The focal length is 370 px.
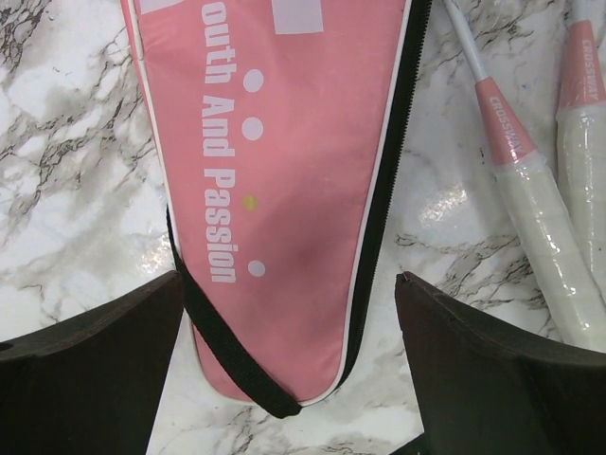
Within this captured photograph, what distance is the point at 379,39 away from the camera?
17.9cm

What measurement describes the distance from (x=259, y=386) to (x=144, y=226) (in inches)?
5.03

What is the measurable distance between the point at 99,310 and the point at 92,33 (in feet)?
0.666

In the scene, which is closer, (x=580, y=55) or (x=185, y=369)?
(x=580, y=55)

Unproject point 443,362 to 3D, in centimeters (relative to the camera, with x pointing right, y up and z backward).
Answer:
(3.7, -3.5, -9.9)

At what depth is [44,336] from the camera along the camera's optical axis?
0.269ft

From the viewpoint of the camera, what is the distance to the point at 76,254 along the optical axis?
251mm

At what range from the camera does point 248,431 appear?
0.887ft

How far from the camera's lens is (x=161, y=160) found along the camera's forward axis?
213 mm

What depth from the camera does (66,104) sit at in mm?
233

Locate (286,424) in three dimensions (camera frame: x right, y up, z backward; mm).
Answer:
(-14, -139, -268)

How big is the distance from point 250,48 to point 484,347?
17.4cm

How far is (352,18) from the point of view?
0.588ft

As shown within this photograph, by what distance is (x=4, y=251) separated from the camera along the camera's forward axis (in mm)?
253

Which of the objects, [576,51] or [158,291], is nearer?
[158,291]

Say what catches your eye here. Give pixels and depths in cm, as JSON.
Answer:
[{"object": "handles", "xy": [549, 238], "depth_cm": 19.6}, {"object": "black strap", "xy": [228, 352], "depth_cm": 22.6}]

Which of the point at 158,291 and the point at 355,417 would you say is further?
the point at 355,417

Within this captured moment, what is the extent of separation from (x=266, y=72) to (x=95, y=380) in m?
0.158
